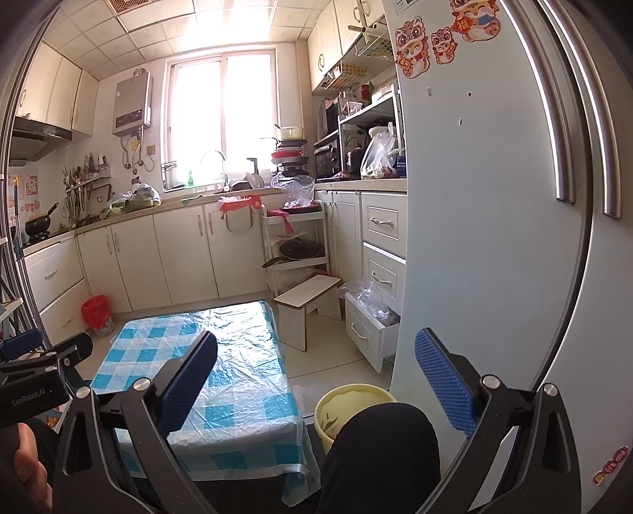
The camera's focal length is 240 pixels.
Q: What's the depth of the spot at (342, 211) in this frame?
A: 1174 mm.
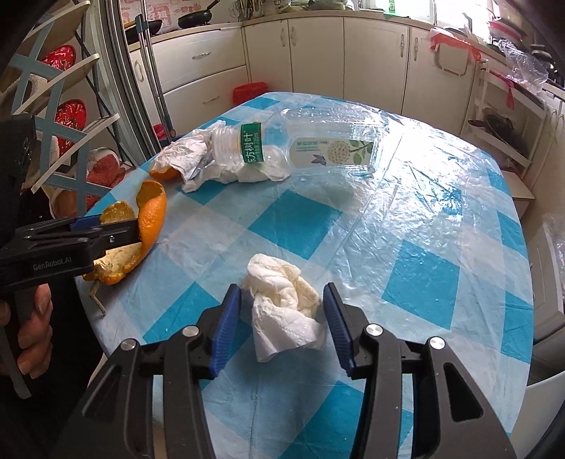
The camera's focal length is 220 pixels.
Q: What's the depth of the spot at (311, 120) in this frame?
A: 165 mm.
